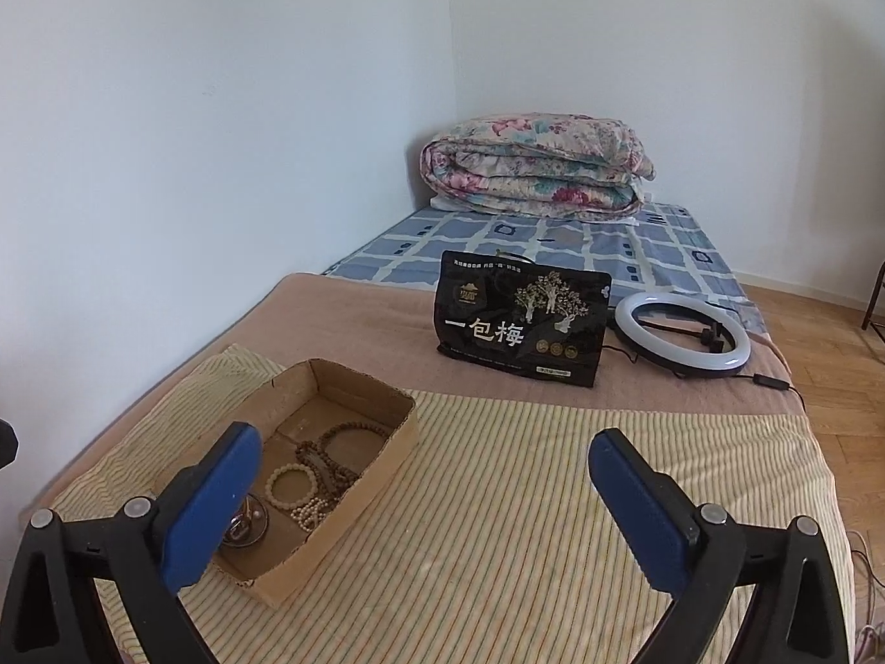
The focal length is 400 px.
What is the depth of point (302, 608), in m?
0.257
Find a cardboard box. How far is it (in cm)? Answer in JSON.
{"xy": [316, 396], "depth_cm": 49.4}
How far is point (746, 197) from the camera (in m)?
1.202
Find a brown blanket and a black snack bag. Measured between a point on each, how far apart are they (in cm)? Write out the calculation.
Brown blanket: pixel (377, 329), depth: about 64.7 cm
Black snack bag: pixel (509, 314), depth: about 51.5 cm
Gap in the image plane: about 18.9 cm
Depth gap = 64.7 - 51.5 = 13.2 cm
Straight-line distance = sqrt(gap in the image plane^2 + depth gap^2) = sqrt(18.9^2 + 13.2^2) = 23.1 cm
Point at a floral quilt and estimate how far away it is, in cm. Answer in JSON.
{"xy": [573, 166], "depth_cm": 107.8}
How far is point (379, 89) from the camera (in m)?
1.009
